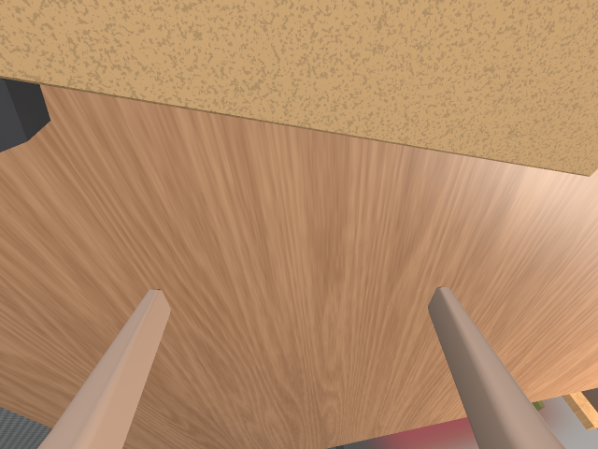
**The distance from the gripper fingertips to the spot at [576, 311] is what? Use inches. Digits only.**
13.6

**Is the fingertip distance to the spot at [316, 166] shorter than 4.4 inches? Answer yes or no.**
Yes.

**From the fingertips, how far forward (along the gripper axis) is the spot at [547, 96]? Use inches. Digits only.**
0.6

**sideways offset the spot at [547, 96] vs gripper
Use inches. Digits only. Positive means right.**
2.9

